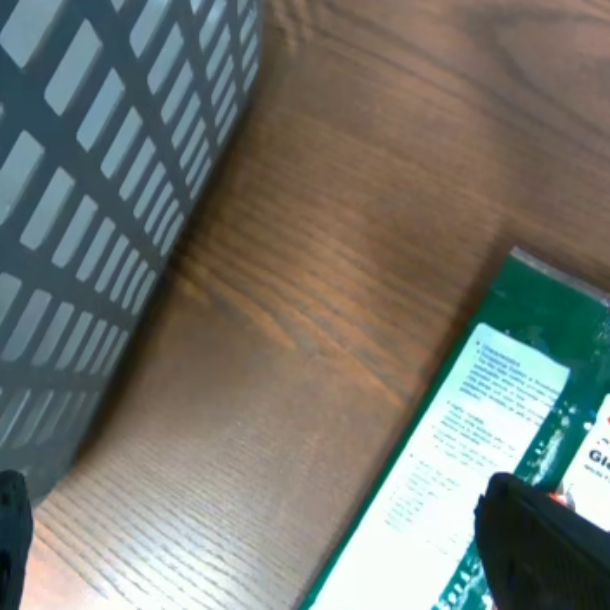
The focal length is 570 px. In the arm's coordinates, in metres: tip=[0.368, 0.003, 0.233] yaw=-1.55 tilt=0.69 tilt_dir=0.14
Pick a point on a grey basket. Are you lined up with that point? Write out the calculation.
Grey basket: pixel (19, 116)
Spot straight below the gripper: (285, 457)
Offset right in the image ≈ -0.067 m
Offset up in the image ≈ 0.096 m
Image right, in the arm's axes = (cos(yaw), sin(yaw)) = (cos(-1.55), sin(-1.55)) = (0.021, -1.000)
Image up, in the arm's axes = (-sin(yaw), cos(yaw)) = (1.000, 0.021)
Move = offset right × image right + offset up × image up = -0.067 × (0.021, -1.000) + 0.096 × (1.000, 0.021) = (0.095, 0.069) m
New position = tip + move = (0.368, 0.003) + (0.095, 0.069) = (0.463, 0.072) m
Distance to move = √(0.095² + 0.069²) = 0.117 m
Lined up (within 0.02 m)? 0.117 ≥ 0.02, so no
